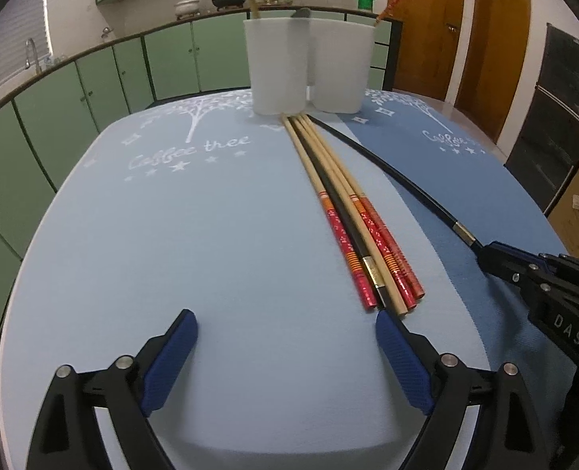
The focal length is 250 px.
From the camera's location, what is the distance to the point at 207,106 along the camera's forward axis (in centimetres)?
29.8

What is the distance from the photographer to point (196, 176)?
19.0 cm

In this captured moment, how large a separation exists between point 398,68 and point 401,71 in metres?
0.054

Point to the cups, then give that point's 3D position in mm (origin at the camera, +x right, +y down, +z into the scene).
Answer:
(301,67), at (14, -188, 227)

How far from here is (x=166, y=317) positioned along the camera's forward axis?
11.4 centimetres

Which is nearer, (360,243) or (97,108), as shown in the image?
(360,243)

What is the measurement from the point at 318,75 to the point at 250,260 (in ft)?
0.766

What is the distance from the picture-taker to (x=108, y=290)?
12.1 centimetres

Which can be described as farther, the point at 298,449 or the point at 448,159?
the point at 448,159

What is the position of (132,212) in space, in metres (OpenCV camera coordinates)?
(-0.125, -0.018, 0.164)

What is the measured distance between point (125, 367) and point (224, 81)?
2.208 m

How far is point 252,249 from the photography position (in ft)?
0.469

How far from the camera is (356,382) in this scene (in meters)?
0.095

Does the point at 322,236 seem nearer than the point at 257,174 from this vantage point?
Yes

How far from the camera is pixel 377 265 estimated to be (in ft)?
0.432

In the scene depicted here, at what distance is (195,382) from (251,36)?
296mm

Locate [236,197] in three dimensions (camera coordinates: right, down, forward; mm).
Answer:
(-38, -27, 173)

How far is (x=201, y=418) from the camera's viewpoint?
0.082 metres
